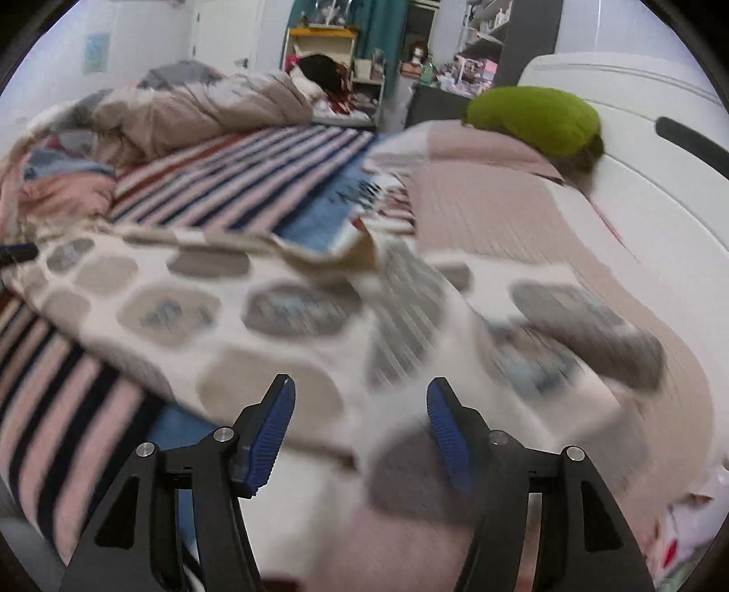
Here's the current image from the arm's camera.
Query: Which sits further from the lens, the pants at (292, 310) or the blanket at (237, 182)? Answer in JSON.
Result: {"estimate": "blanket"}
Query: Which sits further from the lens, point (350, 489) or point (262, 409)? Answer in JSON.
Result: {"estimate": "point (350, 489)"}
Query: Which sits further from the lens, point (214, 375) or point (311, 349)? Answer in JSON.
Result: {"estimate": "point (311, 349)"}
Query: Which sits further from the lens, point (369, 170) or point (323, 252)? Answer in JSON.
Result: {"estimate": "point (369, 170)"}
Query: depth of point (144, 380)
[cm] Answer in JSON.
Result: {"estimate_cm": 17.1}
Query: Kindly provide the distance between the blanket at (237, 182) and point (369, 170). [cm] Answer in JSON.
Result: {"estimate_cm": 29.8}
